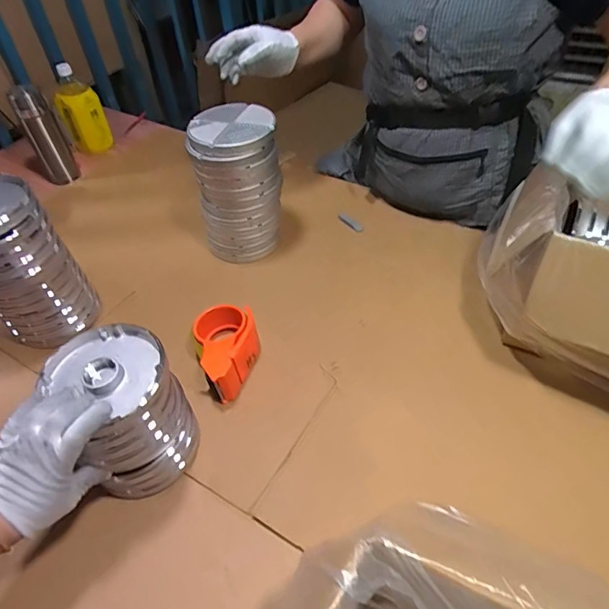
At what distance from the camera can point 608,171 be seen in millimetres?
480

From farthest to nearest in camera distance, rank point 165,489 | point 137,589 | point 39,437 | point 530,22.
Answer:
1. point 530,22
2. point 165,489
3. point 137,589
4. point 39,437

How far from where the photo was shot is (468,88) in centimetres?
69.6

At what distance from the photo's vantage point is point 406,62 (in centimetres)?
70.1

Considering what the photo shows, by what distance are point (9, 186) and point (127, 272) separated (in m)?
0.334

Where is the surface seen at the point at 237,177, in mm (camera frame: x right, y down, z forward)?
(-100, -191, 680)

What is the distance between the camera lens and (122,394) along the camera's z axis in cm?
47.8

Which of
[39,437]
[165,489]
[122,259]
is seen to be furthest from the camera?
[122,259]

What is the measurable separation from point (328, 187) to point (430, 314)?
1.247ft

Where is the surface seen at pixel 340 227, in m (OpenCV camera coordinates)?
(0.068, -0.147, 0.862)

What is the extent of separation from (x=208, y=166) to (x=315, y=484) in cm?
47.1

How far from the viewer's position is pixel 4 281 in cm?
58.8

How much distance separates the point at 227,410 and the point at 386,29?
612mm

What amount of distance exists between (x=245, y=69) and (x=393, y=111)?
26.4 cm

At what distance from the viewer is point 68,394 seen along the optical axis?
47.3 centimetres

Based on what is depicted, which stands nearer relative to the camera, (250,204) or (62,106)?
(250,204)

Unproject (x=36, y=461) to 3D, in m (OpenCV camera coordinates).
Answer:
(-0.254, 0.148, 0.429)

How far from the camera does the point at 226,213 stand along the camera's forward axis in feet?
2.426

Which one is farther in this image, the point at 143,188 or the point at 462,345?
the point at 143,188

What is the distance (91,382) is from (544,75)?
798 millimetres

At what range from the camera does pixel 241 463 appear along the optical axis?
0.563 m

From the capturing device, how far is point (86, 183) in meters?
0.969
